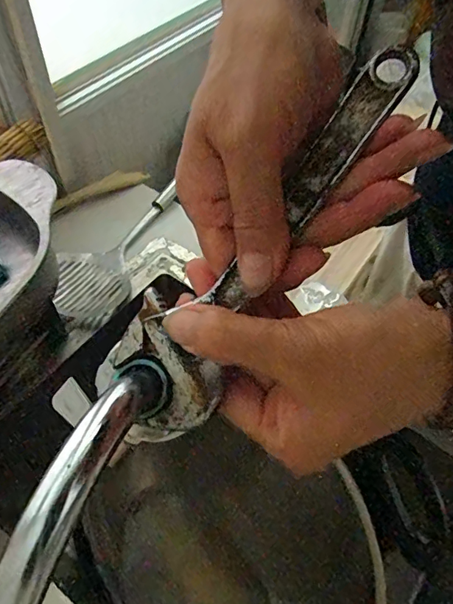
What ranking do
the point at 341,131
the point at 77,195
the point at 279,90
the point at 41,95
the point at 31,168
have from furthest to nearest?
the point at 77,195, the point at 41,95, the point at 31,168, the point at 341,131, the point at 279,90

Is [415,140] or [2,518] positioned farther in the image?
[2,518]

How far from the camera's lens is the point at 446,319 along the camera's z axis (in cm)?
18.2

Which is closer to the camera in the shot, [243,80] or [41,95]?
[243,80]

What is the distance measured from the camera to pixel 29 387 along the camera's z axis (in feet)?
1.593

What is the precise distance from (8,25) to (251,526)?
589mm

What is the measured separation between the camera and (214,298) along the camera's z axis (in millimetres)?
209

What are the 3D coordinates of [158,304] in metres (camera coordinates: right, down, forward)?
(-0.031, 0.001, 0.215)

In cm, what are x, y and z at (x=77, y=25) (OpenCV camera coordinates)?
(-19.3, -35.7, 61.2)

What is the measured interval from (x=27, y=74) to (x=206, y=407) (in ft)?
1.554

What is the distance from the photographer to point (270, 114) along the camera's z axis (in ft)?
0.566

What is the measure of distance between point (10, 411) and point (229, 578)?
0.291 m

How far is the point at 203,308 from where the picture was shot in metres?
0.199

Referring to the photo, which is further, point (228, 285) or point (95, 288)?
point (95, 288)

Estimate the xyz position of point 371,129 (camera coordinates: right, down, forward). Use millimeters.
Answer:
(61, -72, 198)

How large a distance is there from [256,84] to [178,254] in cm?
44.4

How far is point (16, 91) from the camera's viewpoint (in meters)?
0.513

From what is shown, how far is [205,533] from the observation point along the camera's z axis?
21.05 inches

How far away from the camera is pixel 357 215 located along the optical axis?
0.200 metres

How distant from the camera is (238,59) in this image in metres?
0.176

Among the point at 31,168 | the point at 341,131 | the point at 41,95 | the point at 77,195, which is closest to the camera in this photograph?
the point at 341,131

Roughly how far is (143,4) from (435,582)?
0.786 metres

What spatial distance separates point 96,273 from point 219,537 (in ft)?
1.115
